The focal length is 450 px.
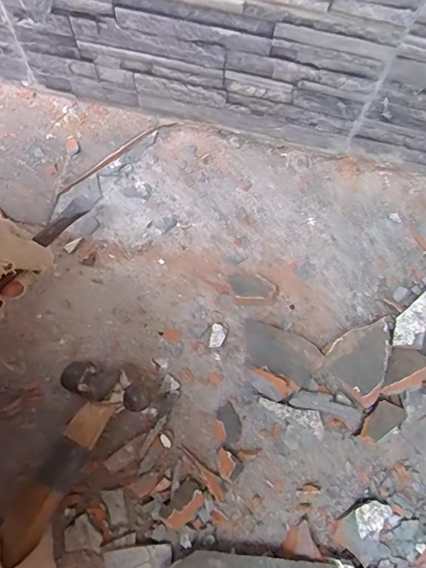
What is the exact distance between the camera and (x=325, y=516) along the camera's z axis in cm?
47.4

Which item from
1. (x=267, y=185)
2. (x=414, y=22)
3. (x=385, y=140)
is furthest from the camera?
(x=267, y=185)

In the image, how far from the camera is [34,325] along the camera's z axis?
526 mm

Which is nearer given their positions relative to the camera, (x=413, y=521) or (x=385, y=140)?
(x=413, y=521)

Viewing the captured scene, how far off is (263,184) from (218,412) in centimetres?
29.0

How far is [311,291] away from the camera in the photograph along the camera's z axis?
546 mm

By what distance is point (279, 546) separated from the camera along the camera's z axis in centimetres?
46.2

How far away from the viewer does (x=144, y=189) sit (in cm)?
57.8

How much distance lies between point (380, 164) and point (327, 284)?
169mm

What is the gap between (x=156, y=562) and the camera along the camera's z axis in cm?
44.6

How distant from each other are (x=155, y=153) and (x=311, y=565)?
1.641ft

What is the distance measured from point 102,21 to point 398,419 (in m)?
0.519

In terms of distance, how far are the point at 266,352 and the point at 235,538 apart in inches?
7.65

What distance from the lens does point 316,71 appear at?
0.459 m

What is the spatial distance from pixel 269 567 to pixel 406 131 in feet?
1.568

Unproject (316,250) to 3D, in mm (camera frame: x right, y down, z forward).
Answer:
(129, -42, 559)

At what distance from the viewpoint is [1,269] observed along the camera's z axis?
0.377 m

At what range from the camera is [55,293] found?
53.7 cm

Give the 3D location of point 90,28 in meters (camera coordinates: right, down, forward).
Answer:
(-0.129, -0.268, 0.473)

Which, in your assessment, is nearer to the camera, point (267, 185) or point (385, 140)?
point (385, 140)

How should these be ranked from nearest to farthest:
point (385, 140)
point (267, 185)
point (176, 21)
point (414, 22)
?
1. point (414, 22)
2. point (176, 21)
3. point (385, 140)
4. point (267, 185)

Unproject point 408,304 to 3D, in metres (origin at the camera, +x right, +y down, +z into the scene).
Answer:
(0.227, 0.024, 0.524)

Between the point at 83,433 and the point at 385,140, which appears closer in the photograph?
the point at 83,433
